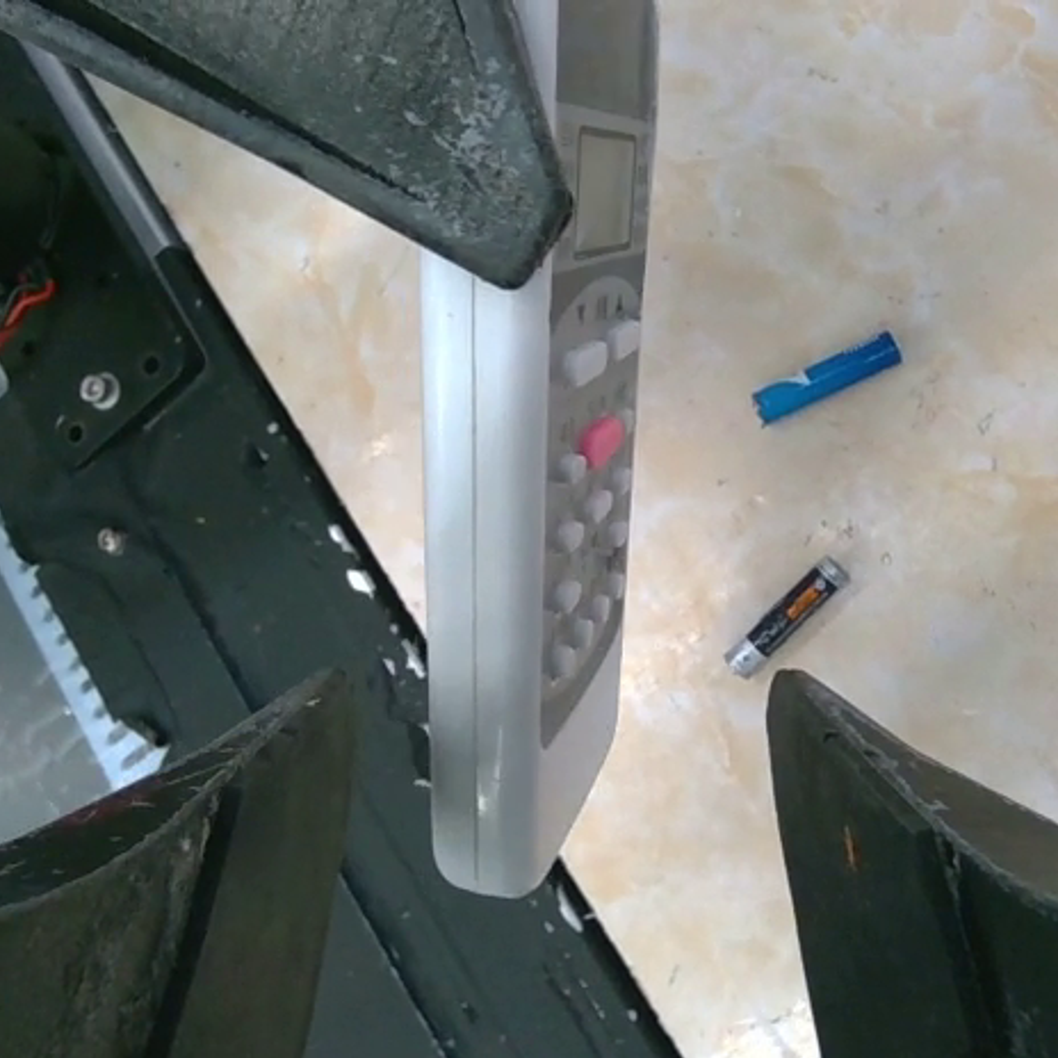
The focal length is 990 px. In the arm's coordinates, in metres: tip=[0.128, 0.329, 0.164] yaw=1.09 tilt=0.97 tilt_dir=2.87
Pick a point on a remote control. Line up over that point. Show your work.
Remote control: at (530, 352)
Going straight down, the gripper lands at: (562, 690)
Gap right in the image ≈ 0.008 m, after correcting for the viewing angle (in raw pixels, the point is left of the landing spot)
Gap up in the image ≈ 0.041 m
Image right, in the arm's axes = (cos(yaw), sin(yaw)) = (cos(1.09), sin(1.09)) = (0.462, 0.887)
Image up, in the arm's axes = (-sin(yaw), cos(yaw)) = (-0.887, 0.462)
Move = gap right * image right + gap up * image up = 0.008 * (0.462, 0.887) + 0.041 * (-0.887, 0.462) = (-0.033, 0.026) m
New position = tip + move = (0.128, 0.329) + (-0.033, 0.026) = (0.095, 0.355) m
Length of the move = sqrt((-0.033)^2 + 0.026^2) = 0.042 m
Lined up already (within 0.02 m)? 0.042 >= 0.02, so no
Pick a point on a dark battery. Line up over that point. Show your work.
Dark battery: at (826, 580)
Going straight down, the gripper lands at: (562, 690)
Gap right in the image ≈ 0.032 m
Gap up in the image ≈ 0.023 m
Image right, in the arm's axes = (cos(yaw), sin(yaw)) = (cos(1.09), sin(1.09)) = (0.462, 0.887)
Image up, in the arm's axes = (-sin(yaw), cos(yaw)) = (-0.887, 0.462)
Move = gap right * image right + gap up * image up = 0.032 * (0.462, 0.887) + 0.023 * (-0.887, 0.462) = (-0.006, 0.039) m
New position = tip + move = (0.128, 0.329) + (-0.006, 0.039) = (0.122, 0.368) m
Length of the move = sqrt((-0.006)^2 + 0.039^2) = 0.039 m
Lined up already (within 0.02 m)? 0.039 >= 0.02, so no
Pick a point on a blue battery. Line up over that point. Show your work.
Blue battery: at (867, 359)
Going straight down, the gripper lands at: (562, 690)
Gap right in the image ≈ 0.044 m
Gap up in the image ≈ 0.085 m
Image right, in the arm's axes = (cos(yaw), sin(yaw)) = (cos(1.09), sin(1.09)) = (0.462, 0.887)
Image up, in the arm's axes = (-sin(yaw), cos(yaw)) = (-0.887, 0.462)
Move = gap right * image right + gap up * image up = 0.044 * (0.462, 0.887) + 0.085 * (-0.887, 0.462) = (-0.055, 0.078) m
New position = tip + move = (0.128, 0.329) + (-0.055, 0.078) = (0.073, 0.407) m
Length of the move = sqrt((-0.055)^2 + 0.078^2) = 0.095 m
Lined up already (within 0.02 m)? 0.095 >= 0.02, so no
